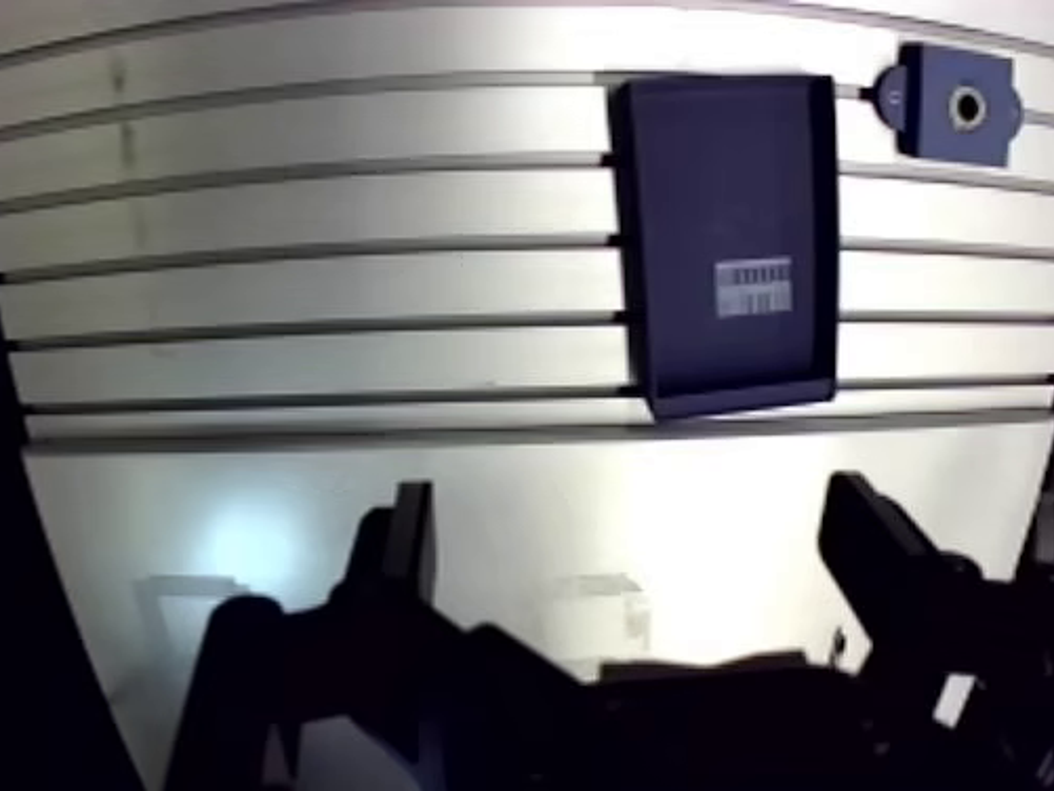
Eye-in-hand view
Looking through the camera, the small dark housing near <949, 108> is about 42 cm away.
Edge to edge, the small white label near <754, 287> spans 4 cm.
